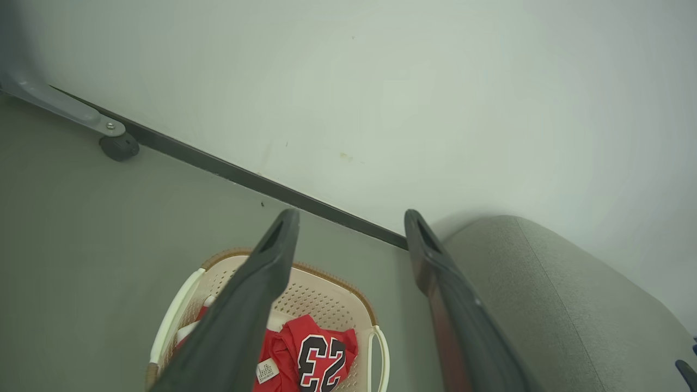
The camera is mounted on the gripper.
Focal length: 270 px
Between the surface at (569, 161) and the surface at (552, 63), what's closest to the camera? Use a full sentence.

Of the surface at (569, 161) and the surface at (552, 63), the camera is closer to the surface at (552, 63).

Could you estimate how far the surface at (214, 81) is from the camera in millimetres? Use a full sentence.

From the lens, the surface at (214, 81) is about 479 mm away.

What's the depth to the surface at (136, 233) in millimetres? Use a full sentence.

The camera sees the surface at (136, 233) at a depth of 462 mm.

